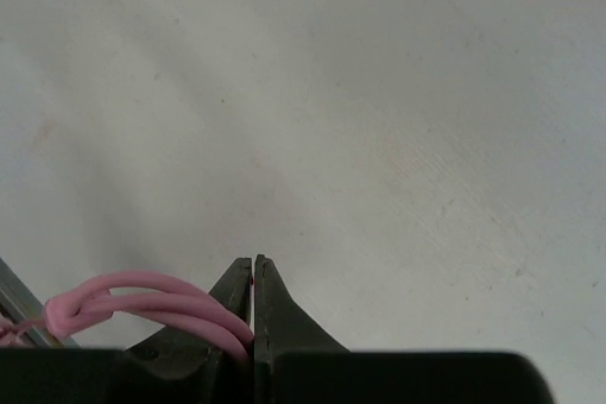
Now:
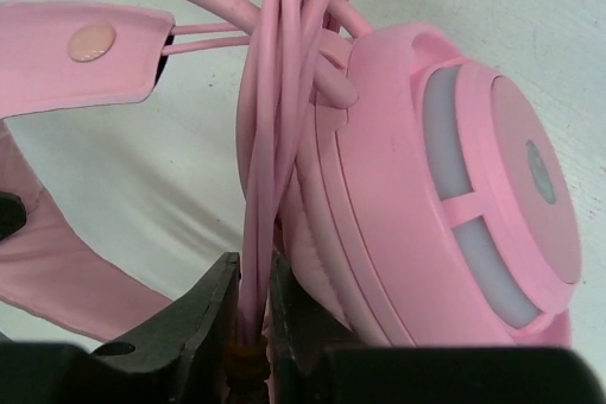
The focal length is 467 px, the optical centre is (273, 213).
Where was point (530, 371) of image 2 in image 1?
on the gripper
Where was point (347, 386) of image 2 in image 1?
on the gripper
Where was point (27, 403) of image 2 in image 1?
on the gripper
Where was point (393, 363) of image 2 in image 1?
on the gripper
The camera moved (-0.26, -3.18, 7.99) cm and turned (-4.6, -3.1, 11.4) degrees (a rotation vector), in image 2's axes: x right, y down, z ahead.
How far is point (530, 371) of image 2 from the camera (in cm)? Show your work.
In image 1: it moves with the camera, so can't triangulate
Estimated depth: about 3.3 cm
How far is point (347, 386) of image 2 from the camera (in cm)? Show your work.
In image 1: it moves with the camera, so can't triangulate
Estimated depth: about 3.2 cm
